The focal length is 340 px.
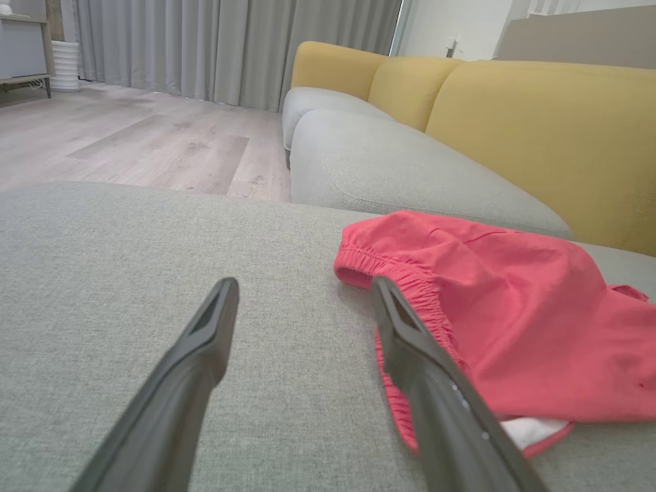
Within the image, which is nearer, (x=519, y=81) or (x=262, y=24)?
(x=519, y=81)

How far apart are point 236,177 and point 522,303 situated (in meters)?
1.492

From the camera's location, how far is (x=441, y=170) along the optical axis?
2.645ft

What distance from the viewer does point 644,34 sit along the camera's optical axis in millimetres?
1024

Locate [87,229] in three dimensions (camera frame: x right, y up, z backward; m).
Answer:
(-0.215, 0.015, -0.281)

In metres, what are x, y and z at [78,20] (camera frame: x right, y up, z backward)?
(-2.303, 2.106, -2.902)

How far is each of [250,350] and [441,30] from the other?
2765 millimetres

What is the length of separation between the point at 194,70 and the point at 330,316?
3.713m

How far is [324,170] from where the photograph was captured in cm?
76.1

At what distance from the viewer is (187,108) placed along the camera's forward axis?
2.792 meters

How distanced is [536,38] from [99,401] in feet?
6.271

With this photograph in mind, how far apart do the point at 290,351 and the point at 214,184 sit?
1356 mm

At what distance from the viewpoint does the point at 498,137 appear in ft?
3.670

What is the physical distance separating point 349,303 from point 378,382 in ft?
0.224

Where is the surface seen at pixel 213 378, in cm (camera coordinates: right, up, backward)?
(-2.8, -3.2, -7.8)

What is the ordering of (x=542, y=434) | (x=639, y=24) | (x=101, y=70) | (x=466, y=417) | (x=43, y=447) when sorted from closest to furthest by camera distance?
(x=466, y=417) → (x=43, y=447) → (x=542, y=434) → (x=639, y=24) → (x=101, y=70)

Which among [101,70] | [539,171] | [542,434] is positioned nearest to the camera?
[542,434]

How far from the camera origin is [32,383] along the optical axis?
0.493 feet

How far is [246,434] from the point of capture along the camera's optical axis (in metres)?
0.155

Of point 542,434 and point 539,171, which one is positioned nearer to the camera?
point 542,434

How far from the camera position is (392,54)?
3.274 metres

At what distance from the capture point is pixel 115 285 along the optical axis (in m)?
0.222

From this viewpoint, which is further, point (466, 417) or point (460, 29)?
point (460, 29)
